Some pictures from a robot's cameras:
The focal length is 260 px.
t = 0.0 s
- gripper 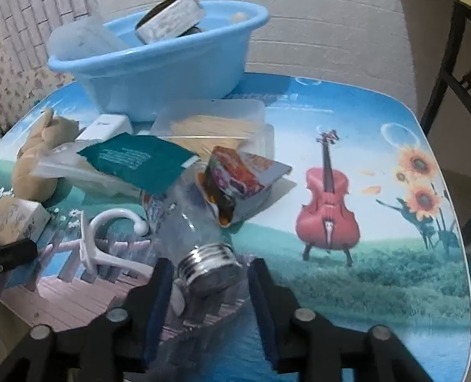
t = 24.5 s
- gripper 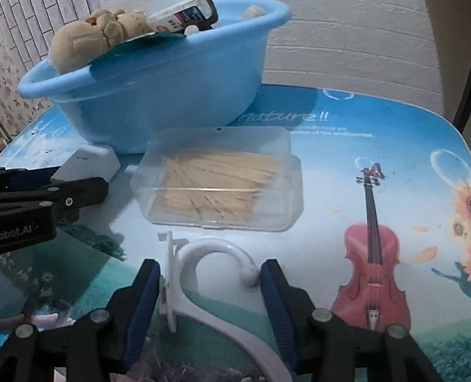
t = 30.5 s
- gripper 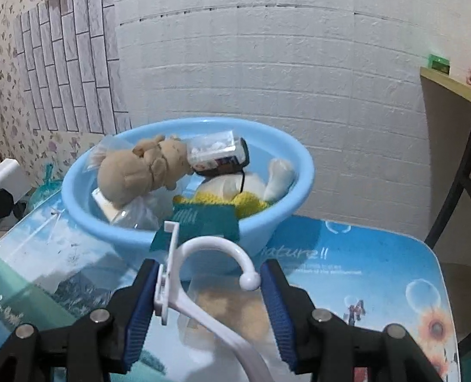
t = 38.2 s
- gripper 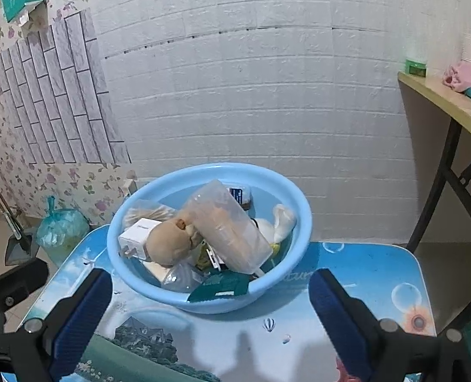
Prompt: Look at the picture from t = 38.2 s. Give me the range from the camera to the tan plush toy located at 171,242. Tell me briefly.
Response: Roughly 0.258 m from the viewpoint.

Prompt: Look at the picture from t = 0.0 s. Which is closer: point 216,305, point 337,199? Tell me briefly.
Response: I'd say point 216,305.

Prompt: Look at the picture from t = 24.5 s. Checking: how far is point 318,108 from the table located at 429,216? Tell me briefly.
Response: About 0.143 m, straight-line.

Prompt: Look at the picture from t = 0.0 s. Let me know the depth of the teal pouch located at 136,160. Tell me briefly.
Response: The teal pouch located at 136,160 sits about 0.157 m away.

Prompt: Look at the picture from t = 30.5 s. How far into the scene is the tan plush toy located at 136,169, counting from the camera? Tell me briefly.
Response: The depth is 0.203 m.

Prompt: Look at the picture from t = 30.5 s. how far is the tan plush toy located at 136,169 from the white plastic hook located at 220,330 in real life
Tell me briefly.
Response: Around 0.147 m, point to point.

